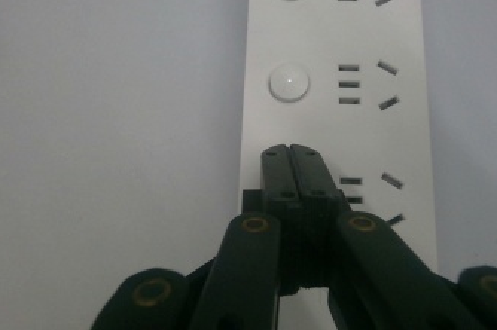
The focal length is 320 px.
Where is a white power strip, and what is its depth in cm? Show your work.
Pixel: (335, 81)
Endpoints: (243, 121), (427, 121)
Size in the image = 427 - 243 = 184 px
Actual size ≈ 6.5 cm
Distance from the camera = focal length * actual size / size in the image = 320 * 6.5 / 184 = 11.3 cm
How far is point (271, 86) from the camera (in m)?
0.12
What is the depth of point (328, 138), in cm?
11.3
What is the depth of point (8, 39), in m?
0.16
